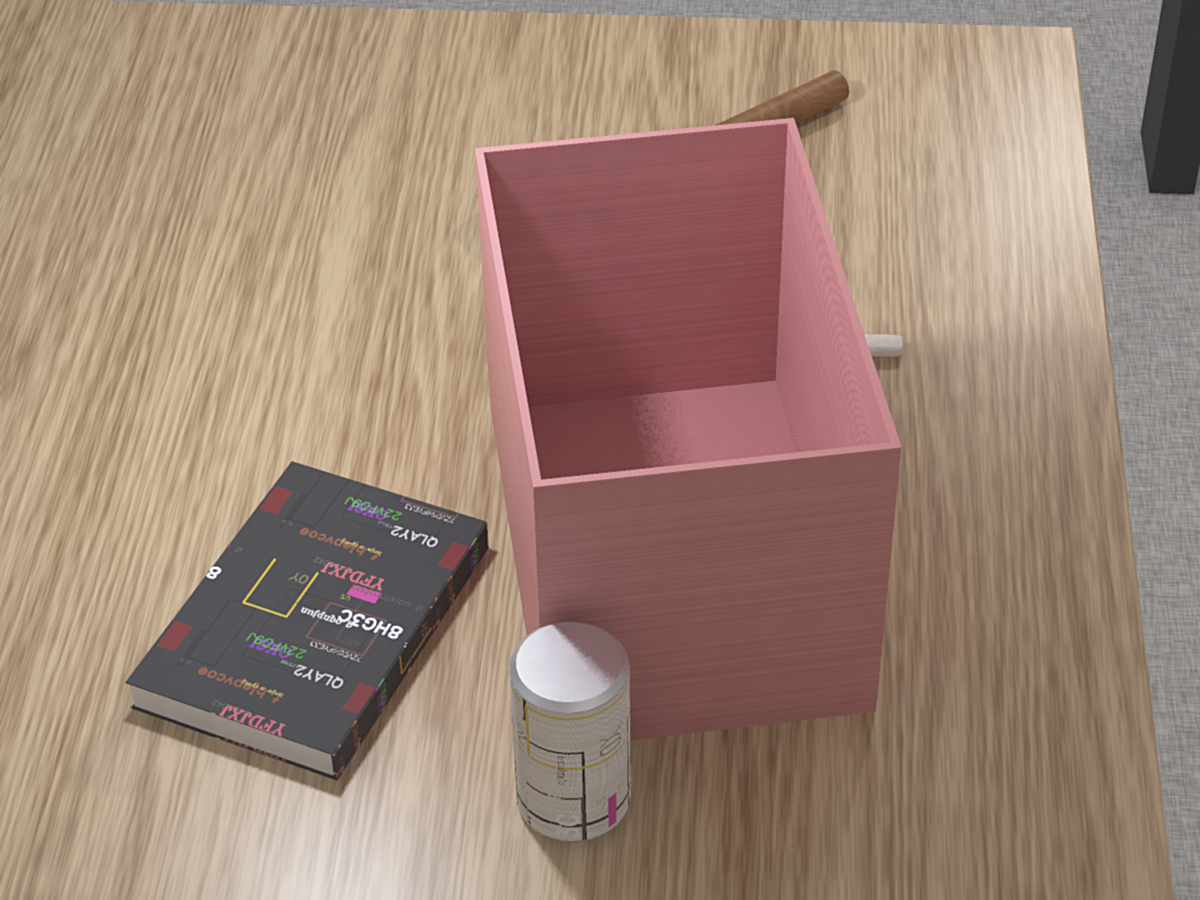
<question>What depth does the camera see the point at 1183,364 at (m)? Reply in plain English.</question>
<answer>I'd say 3.05 m.</answer>
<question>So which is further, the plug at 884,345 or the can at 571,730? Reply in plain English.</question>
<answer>The plug, I'd say.</answer>
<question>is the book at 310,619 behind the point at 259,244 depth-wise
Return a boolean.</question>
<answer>False</answer>
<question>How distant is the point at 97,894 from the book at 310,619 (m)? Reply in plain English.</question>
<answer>Estimated: 0.22 m.</answer>
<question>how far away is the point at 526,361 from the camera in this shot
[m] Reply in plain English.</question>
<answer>It's about 1.68 m away.</answer>
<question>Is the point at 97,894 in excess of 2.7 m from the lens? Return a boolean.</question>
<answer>False</answer>
